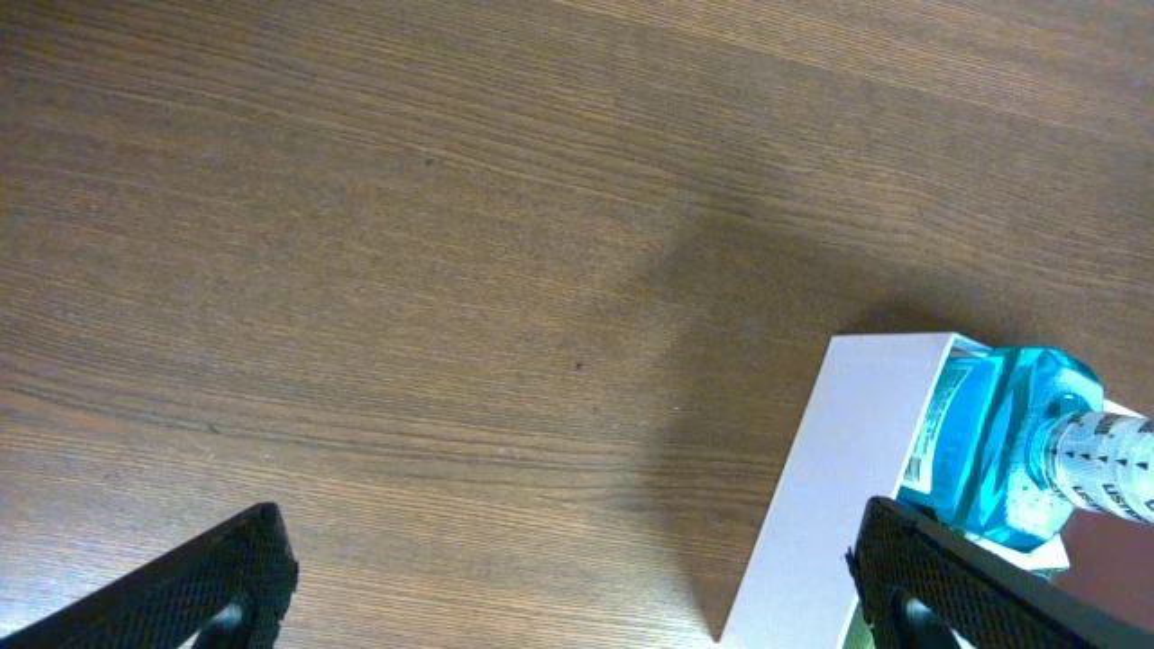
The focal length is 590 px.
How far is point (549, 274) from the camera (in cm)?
32.5
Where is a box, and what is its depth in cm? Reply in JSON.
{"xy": [796, 603], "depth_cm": 28.4}
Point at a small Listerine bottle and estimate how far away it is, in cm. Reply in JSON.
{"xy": [1023, 457], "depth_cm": 20.7}
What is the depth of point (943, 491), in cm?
23.5
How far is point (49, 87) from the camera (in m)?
0.298
